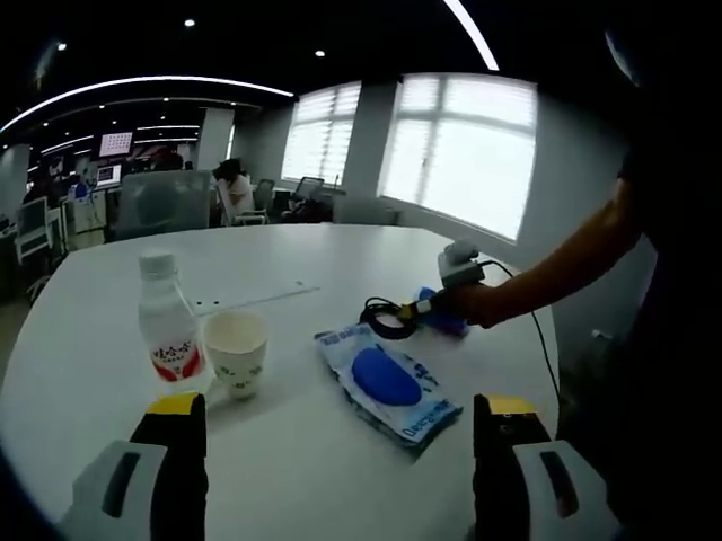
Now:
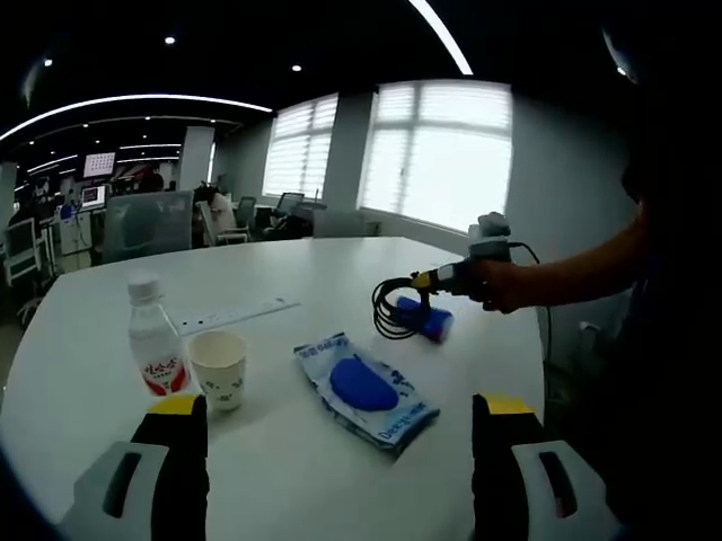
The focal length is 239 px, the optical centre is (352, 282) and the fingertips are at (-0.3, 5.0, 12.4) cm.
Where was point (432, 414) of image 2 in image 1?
[455, 411]
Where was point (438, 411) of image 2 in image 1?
[461, 410]
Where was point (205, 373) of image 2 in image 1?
[221, 358]
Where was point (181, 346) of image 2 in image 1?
[195, 328]
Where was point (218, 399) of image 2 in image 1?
[233, 386]
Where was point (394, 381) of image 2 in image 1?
[417, 375]
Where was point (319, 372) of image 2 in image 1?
[341, 361]
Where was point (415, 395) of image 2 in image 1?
[439, 391]
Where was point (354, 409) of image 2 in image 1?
[377, 403]
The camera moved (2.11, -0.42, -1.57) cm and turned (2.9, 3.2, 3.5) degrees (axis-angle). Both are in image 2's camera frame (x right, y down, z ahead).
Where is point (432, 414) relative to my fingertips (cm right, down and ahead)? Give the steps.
Match in image 1: (455, 411)
Lens distortion: too large to triangulate
Depth ≈ 26.3 cm
Right of the camera ≈ 10.3 cm
Down from the camera ≈ 17.0 cm
Offset = (right, down, depth) − fingertips = (10.3, 17.0, 26.3) − (-0.3, 5.0, 12.4) = (10.6, 12.0, 13.9) cm
Would the fingertips close on that exact spot? no
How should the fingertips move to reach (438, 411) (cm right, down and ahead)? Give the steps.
Match in image 1: (461, 410)
Lens distortion: too large to triangulate
Depth ≈ 26.9 cm
Right of the camera ≈ 11.4 cm
Down from the camera ≈ 17.2 cm
Offset = (right, down, depth) − fingertips = (11.4, 17.2, 26.9) − (-0.3, 5.0, 12.4) = (11.7, 12.2, 14.5) cm
Would the fingertips close on that exact spot? no
